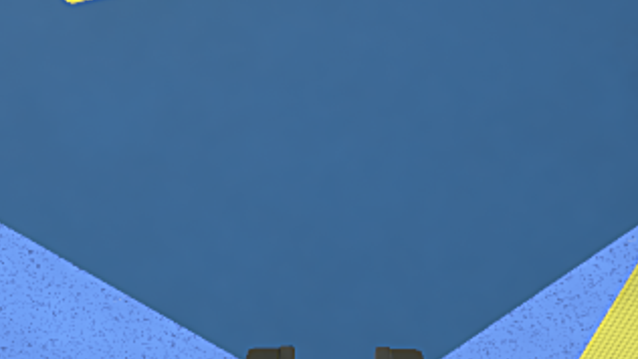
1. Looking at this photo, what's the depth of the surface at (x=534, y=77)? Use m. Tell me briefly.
Maybe 0.390 meters.
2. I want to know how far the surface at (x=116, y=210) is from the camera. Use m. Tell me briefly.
Around 0.454 meters.
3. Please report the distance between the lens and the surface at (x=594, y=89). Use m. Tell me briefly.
Depth: 0.393 meters.
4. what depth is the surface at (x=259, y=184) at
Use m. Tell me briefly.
About 0.438 meters.
